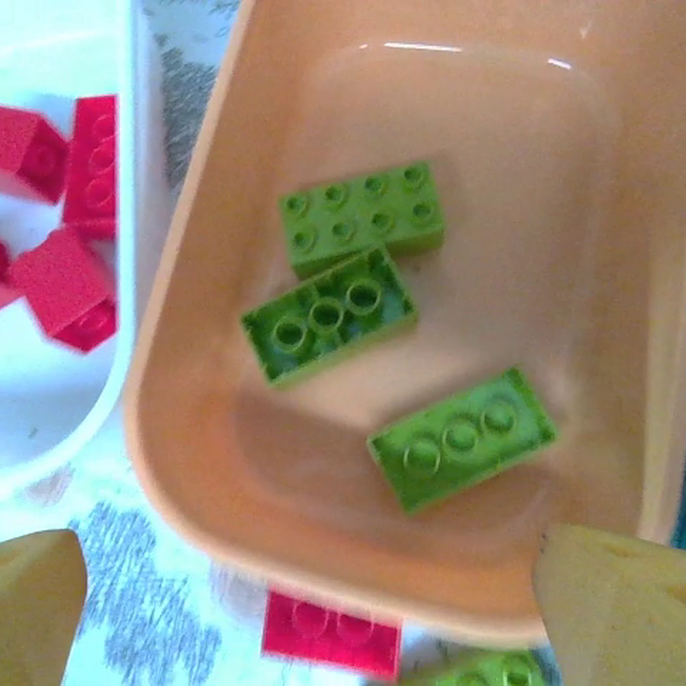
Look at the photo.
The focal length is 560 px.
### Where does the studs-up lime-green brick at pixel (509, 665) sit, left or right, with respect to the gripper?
Looks like right.

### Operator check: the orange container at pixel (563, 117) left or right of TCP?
Right, judging by the image.

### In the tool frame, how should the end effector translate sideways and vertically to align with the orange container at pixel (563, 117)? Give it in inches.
It's 4.5 inches to the right and 2.3 inches up.

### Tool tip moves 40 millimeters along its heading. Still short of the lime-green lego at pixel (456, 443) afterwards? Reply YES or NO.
YES

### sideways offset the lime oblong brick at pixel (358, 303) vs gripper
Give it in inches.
Maybe 0.9 inches to the right.

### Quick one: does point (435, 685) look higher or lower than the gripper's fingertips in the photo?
Point (435, 685) is lower in the photo.

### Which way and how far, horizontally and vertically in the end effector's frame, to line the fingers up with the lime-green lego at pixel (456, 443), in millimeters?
Aligning the claw with the lime-green lego at pixel (456, 443) in gripper coordinates takes 57 millimeters to the right and 51 millimeters down.

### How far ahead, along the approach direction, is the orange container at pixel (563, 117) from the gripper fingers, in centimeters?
18.8 centimeters from the fingertips.

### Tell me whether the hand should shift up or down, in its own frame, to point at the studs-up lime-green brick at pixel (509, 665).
You'd move down.

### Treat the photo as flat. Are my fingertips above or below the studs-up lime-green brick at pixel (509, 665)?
The fingertips appear above the studs-up lime-green brick at pixel (509, 665) in the photo.

